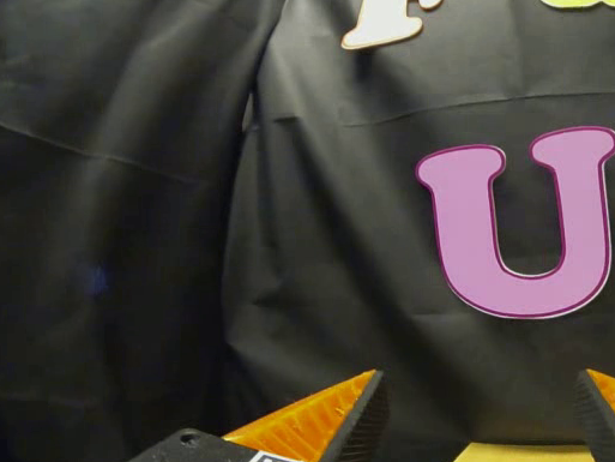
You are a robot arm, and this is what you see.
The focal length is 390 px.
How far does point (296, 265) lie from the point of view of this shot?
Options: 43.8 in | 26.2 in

26.2 in

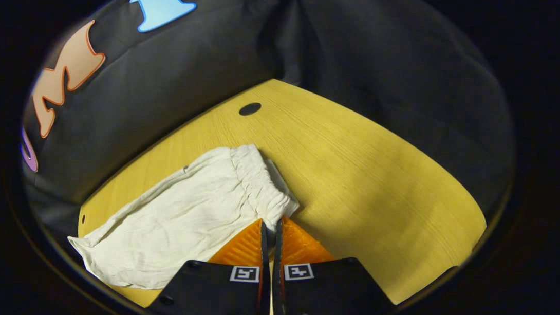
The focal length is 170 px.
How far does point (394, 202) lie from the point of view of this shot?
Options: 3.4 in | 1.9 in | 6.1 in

6.1 in

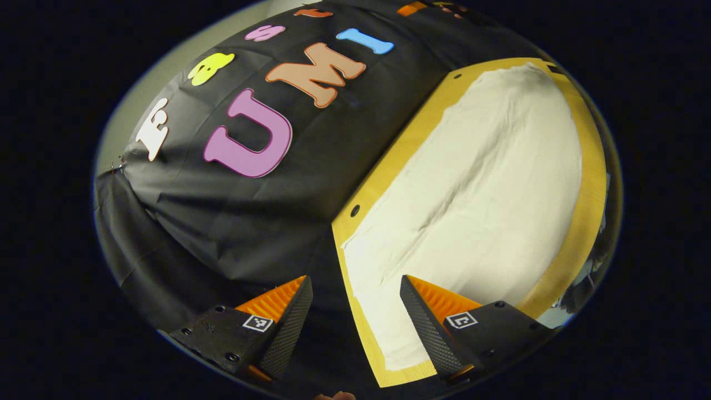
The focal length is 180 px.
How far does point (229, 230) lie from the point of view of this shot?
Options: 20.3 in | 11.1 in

20.3 in

